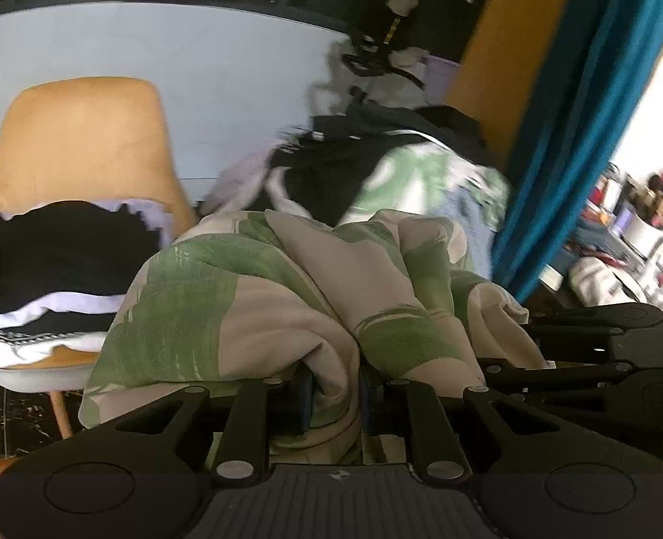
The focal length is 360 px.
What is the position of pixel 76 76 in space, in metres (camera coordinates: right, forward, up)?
(-1.212, 1.198, 0.928)

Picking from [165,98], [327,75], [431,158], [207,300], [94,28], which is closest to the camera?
[207,300]

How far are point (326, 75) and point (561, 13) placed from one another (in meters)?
1.55

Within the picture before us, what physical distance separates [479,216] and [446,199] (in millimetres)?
95

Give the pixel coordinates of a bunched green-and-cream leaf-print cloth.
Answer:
(260, 297)

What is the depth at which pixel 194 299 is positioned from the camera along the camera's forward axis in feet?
0.40

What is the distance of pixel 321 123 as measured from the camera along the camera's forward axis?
0.65m

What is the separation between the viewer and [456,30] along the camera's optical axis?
169.2 cm

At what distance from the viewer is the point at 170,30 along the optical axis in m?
1.30

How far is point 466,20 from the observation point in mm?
1650

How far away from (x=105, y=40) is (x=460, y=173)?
1.65m

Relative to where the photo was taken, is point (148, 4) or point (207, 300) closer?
point (207, 300)

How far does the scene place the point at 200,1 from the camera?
1.29 meters

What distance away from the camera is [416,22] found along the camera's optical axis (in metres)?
1.66

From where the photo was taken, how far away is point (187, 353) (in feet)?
0.37

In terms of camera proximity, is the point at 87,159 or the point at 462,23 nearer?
the point at 87,159

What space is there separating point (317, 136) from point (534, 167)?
1.389 feet

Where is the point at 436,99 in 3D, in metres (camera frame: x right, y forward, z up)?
(0.367, 1.138, 0.607)
